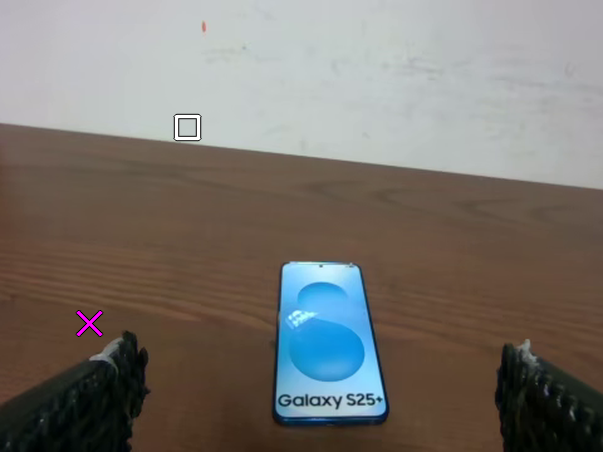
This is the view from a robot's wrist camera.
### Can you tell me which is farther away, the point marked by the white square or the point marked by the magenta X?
point marked by the white square

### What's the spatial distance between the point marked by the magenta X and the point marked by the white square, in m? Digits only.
0.373

